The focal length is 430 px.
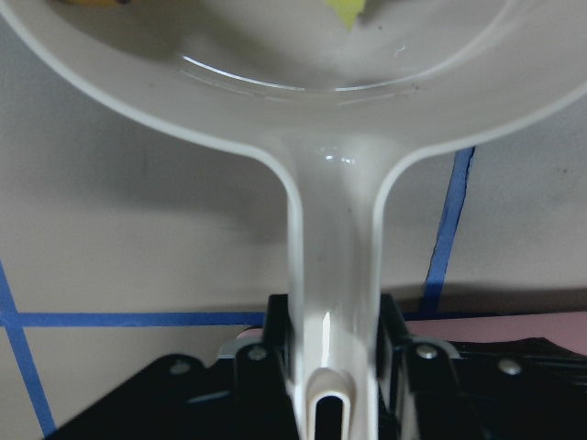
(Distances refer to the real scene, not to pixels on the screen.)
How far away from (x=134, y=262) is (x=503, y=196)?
19.5 cm

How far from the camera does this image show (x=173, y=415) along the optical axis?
8.7 cm

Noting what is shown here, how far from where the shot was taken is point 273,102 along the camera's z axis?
0.580 feet

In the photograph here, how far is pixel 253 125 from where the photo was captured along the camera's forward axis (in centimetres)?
15.0

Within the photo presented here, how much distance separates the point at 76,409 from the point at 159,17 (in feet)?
0.789

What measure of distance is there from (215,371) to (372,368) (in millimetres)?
59

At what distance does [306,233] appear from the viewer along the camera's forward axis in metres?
0.144

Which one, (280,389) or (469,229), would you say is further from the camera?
(469,229)

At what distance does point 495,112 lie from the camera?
0.140m

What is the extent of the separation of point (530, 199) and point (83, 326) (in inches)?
9.95

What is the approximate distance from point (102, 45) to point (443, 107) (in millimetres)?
122

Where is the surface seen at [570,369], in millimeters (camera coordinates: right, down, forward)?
(131, 74, 208)

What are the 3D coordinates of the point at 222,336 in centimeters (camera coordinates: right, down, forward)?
(-4.6, 6.9, 25.1)

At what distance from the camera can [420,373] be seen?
0.098 meters

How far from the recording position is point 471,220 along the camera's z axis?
22.6cm

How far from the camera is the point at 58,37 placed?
12.8 centimetres

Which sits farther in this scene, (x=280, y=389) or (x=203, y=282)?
(x=203, y=282)

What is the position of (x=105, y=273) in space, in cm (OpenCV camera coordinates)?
(-10.3, 2.9, 22.7)

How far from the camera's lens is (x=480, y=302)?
9.85 inches

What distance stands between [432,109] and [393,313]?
0.078 m

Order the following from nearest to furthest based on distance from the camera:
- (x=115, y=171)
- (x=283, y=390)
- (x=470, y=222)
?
(x=283, y=390) < (x=115, y=171) < (x=470, y=222)

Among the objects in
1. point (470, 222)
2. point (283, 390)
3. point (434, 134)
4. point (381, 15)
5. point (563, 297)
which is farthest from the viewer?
point (563, 297)

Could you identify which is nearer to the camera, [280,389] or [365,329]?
[280,389]
